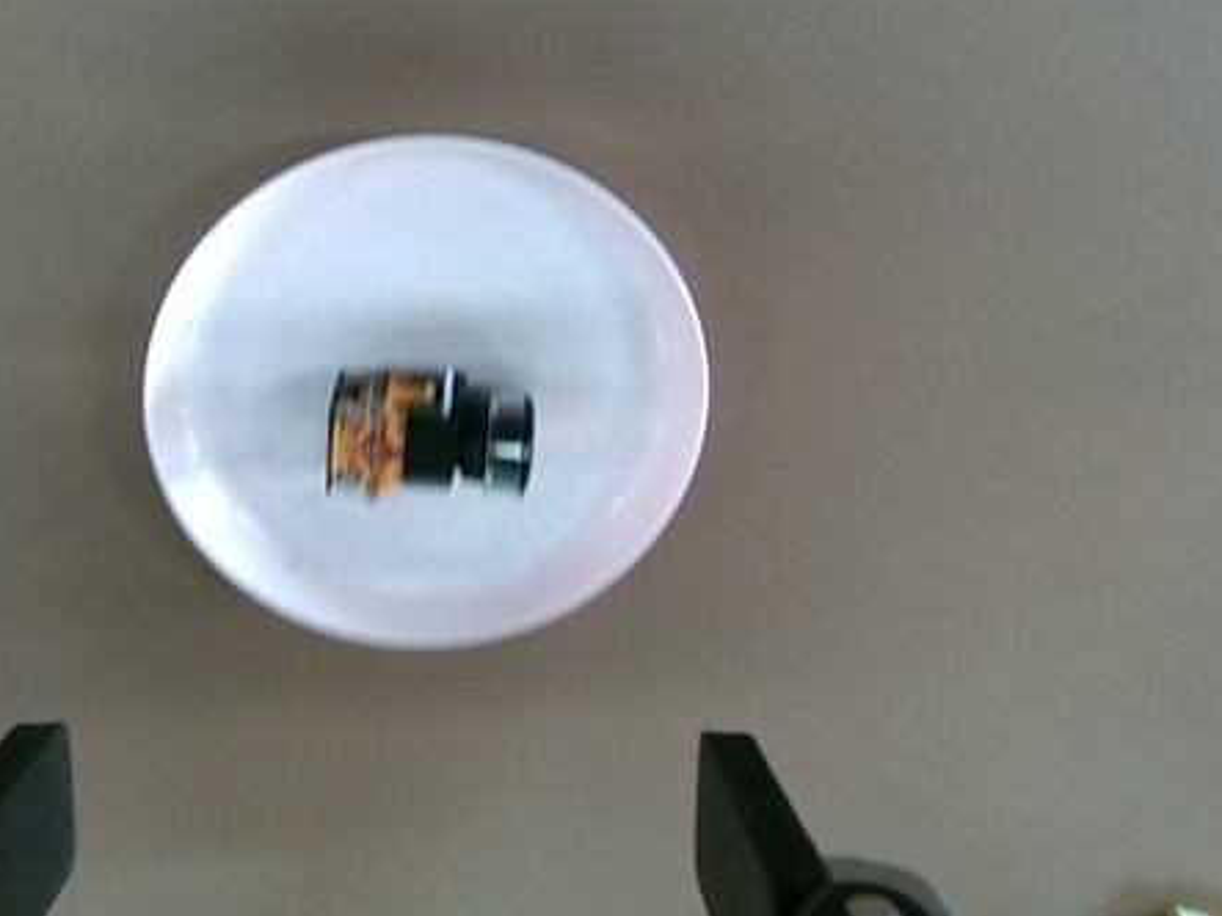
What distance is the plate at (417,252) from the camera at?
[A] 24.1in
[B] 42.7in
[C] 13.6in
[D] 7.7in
C
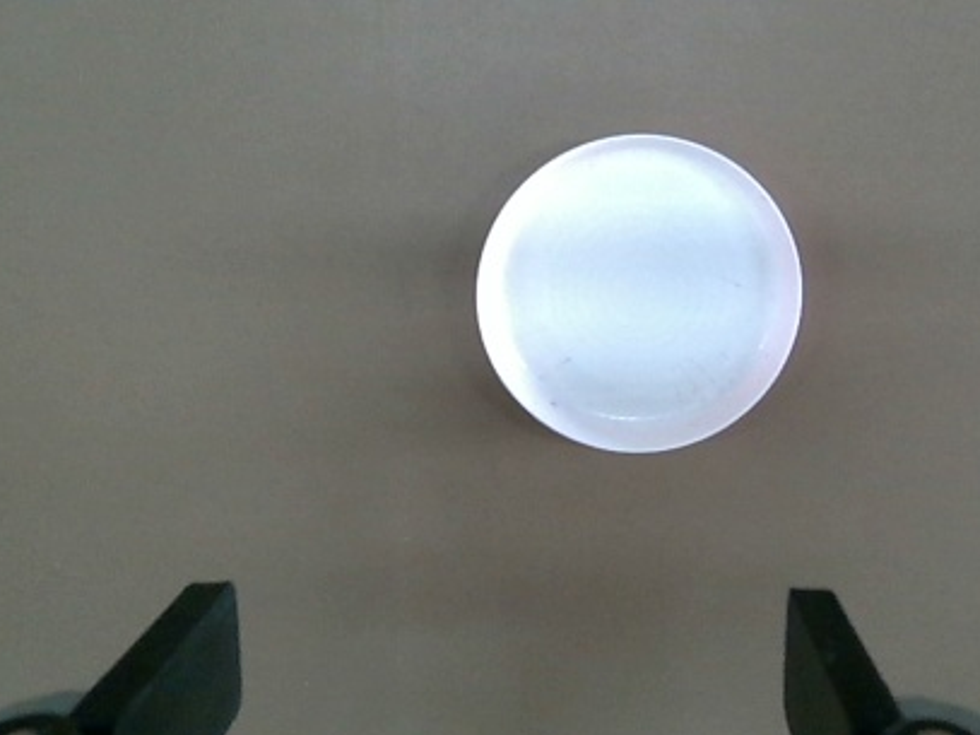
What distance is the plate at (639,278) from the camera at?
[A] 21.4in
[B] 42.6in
A
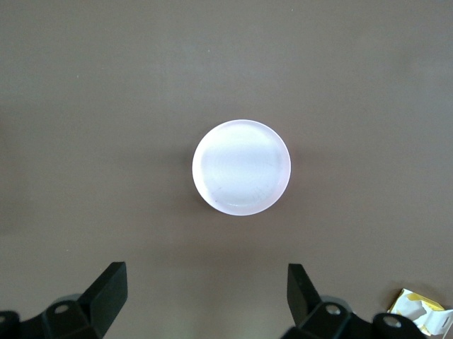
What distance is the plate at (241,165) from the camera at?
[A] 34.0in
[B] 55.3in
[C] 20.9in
C
